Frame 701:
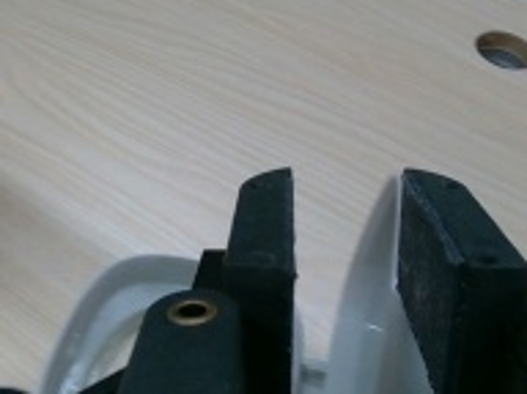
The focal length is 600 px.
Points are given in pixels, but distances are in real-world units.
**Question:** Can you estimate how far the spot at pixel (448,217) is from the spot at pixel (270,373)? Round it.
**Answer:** 3 cm.

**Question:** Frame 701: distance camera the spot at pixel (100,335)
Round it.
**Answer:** 20 cm.

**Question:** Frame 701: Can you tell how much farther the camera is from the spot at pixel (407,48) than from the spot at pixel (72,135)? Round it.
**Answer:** 7 cm.

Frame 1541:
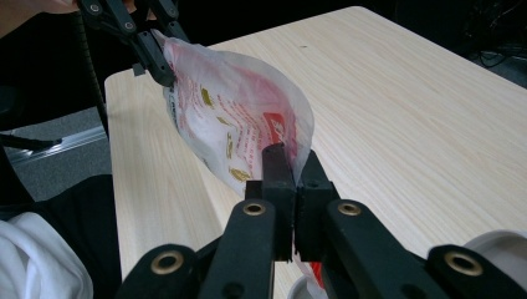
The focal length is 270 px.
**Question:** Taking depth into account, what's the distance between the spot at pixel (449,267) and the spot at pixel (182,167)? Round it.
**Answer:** 33 cm.

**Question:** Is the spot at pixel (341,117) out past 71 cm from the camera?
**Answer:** Nope.

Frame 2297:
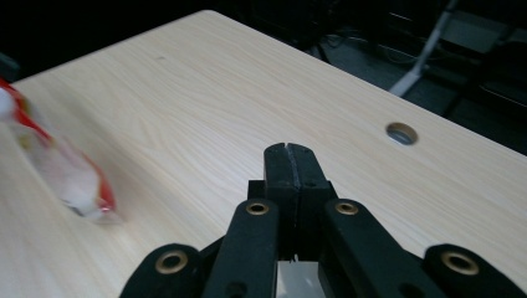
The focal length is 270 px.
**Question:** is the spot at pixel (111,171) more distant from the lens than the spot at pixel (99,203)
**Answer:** Yep.

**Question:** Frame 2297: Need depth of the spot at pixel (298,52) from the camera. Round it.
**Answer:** 56 cm.

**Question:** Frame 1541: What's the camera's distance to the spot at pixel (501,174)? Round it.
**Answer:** 31 cm.

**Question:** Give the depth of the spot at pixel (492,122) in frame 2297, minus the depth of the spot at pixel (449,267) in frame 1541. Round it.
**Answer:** 115 cm.

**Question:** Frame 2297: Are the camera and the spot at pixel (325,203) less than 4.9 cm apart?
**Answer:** Nope.

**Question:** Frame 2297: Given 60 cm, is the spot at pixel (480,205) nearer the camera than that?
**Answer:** Yep.

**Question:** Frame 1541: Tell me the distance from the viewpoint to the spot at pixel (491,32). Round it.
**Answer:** 145 cm.

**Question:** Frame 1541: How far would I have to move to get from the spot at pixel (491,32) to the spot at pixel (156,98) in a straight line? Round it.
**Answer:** 181 cm.

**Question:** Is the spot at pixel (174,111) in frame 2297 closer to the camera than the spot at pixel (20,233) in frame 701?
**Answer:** Nope.

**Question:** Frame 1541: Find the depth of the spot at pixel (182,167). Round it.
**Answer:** 35 cm.

